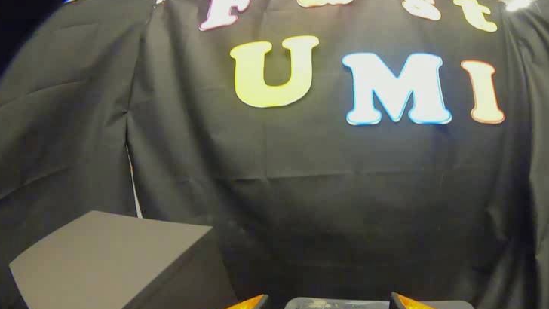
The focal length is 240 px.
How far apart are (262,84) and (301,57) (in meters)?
0.18

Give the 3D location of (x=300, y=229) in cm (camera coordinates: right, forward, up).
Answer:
(8.5, 81.0, -29.9)

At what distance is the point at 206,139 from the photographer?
0.87 metres

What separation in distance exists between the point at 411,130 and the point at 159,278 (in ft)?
2.61

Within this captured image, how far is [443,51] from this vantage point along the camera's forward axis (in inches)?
26.22

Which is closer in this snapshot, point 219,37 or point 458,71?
point 458,71

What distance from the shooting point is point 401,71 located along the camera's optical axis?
70.9 cm

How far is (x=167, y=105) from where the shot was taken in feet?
2.83

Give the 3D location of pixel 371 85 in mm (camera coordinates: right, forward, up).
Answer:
(304, 740, 278)

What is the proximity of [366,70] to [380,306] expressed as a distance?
2.570 feet

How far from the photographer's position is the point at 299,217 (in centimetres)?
80.9

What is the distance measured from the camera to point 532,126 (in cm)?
47.6

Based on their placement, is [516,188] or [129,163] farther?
[129,163]

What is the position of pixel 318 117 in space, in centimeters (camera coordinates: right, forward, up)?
(14.1, 79.8, 14.2)

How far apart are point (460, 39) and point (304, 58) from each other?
626mm

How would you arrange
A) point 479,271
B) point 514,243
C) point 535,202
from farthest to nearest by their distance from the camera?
1. point 479,271
2. point 514,243
3. point 535,202

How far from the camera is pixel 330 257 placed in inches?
30.87

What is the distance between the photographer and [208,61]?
0.85 meters

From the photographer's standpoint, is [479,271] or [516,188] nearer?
[516,188]

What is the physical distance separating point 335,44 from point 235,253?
0.98 metres

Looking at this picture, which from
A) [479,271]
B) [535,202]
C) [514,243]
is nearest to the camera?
[535,202]

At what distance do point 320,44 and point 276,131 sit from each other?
0.41 m

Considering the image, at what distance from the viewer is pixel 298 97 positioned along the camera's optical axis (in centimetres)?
81.8
